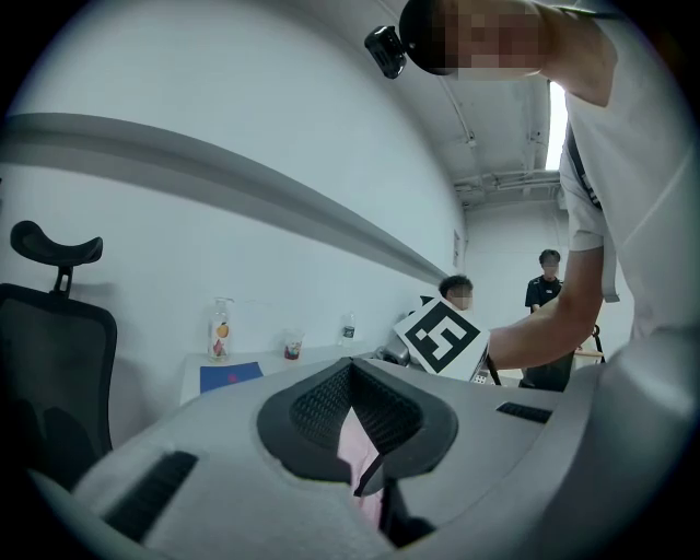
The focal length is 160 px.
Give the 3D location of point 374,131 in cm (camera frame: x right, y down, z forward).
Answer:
(14.5, -95.9, 86.3)

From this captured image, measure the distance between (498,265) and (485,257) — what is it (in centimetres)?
26.7

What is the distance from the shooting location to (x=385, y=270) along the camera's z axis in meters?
1.251

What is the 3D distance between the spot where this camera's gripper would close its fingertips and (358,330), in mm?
1034

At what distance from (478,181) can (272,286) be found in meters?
3.049

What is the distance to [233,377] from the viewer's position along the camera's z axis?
16.63 inches

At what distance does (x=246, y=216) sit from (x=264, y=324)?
470 mm

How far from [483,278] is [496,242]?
2.245 ft

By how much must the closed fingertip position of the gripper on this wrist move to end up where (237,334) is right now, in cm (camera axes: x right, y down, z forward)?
(-48.7, 18.4, 47.6)

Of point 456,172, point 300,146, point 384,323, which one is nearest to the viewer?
point 300,146

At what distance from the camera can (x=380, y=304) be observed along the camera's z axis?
124.1 centimetres

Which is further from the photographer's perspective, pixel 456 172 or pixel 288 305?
pixel 456 172

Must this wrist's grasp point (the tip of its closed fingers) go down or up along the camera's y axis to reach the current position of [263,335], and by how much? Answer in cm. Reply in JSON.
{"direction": "down", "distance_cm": 20.6}

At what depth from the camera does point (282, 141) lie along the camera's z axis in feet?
1.642

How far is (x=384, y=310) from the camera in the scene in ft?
4.214

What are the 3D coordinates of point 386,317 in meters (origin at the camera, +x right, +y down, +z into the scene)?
(0.282, 0.332, 1.320)

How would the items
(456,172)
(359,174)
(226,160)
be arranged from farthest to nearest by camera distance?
(456,172)
(359,174)
(226,160)

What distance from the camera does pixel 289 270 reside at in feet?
2.413

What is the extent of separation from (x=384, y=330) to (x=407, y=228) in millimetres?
841

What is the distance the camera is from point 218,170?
0.465 m

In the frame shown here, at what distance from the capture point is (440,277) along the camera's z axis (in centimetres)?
211.0

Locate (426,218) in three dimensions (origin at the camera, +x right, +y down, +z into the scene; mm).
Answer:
(687, -557, 1412)

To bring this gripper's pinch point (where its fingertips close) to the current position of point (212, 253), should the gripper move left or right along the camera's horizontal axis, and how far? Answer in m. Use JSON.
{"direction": "left", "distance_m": 0.533}

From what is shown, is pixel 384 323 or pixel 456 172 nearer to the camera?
pixel 384 323

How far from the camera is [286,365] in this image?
60.1cm

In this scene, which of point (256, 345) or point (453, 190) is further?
point (453, 190)

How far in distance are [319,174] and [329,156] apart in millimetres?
125
